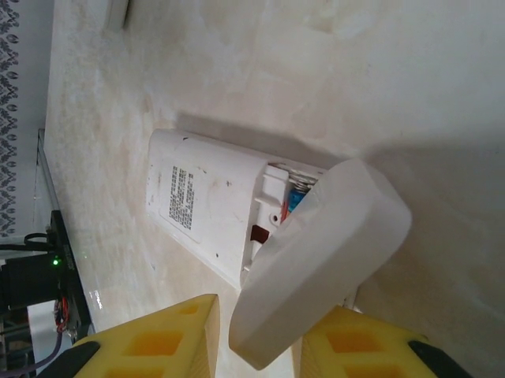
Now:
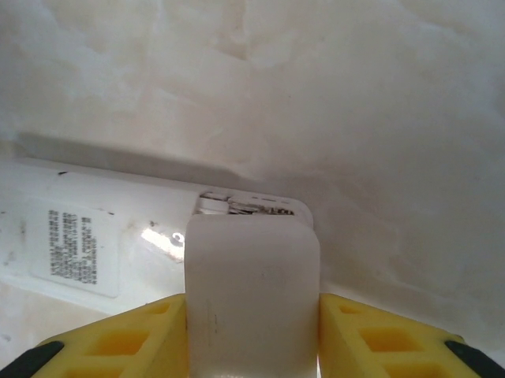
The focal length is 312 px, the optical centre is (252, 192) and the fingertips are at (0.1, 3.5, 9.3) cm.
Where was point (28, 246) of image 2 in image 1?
[160, 192]
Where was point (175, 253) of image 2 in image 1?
[240, 212]
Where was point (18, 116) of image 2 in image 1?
[177, 100]
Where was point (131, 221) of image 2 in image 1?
[215, 180]
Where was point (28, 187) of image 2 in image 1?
[165, 147]
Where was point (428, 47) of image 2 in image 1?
out of view
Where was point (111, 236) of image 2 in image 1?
[203, 191]
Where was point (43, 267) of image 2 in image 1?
[166, 210]
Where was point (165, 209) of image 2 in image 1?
[239, 172]
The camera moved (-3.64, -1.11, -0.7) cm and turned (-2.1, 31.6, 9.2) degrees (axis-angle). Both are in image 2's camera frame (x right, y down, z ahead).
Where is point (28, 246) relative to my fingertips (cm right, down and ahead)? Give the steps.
Match in image 1: (160, 192)
Lens distortion: small
Corrected for the turn = (160, 192) rotated by (2.1, -31.6, -9.2) degrees = (-93, 217)
Disparity in x = -93 - 28 = -121 px
Pixels from centre = -93 - 252 = -345 px
Depth = (focal length * move right - pixels from centre * move ahead) / disparity = (312 * (-3.64) - (-345) * (-0.7)) / (-121) = (-1135.68 - 241.5) / (-121) = -1377.18 / (-121) = 11.4 cm
Right of the camera = (x - centre x) * depth / focal length = (28 - 252) * 11.4 / 312 = -8.2 cm
Down from the camera = (y - centre y) * depth / focal length = (246 - 192) * 11.4 / 312 = 2.0 cm
Offset = (right, down, depth) - fingertips = (-8.2, 2.0, 11.4) - (0.1, 3.5, 9.3) = (-8.3, -1.5, 2.1) cm
If I closed now, would that point be between the fingertips? no
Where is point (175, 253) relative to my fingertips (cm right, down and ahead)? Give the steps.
Match in image 1: (240, 212)
Lens distortion: small
Corrected for the turn = (240, 212) rotated by (2.1, -31.6, -9.2) degrees = (48, 221)
Disparity in x = 48 - 175 = -127 px
Pixels from centre = 48 - 252 = -204 px
Depth = (focal length * move right - pixels from centre * move ahead) / disparity = (312 * (-3.64) - (-204) * (-0.7)) / (-127) = (-1135.68 - 142.8) / (-127) = -1278.48 / (-127) = 10.1 cm
Right of the camera = (x - centre x) * depth / focal length = (175 - 252) * 10.1 / 312 = -2.5 cm
Down from the camera = (y - centre y) * depth / focal length = (253 - 192) * 10.1 / 312 = 2.0 cm
Offset = (right, down, depth) - fingertips = (-2.5, 2.0, 10.1) - (0.1, 3.5, 9.3) = (-2.6, -1.5, 0.8) cm
If I closed now, would that point be between the fingertips? maybe
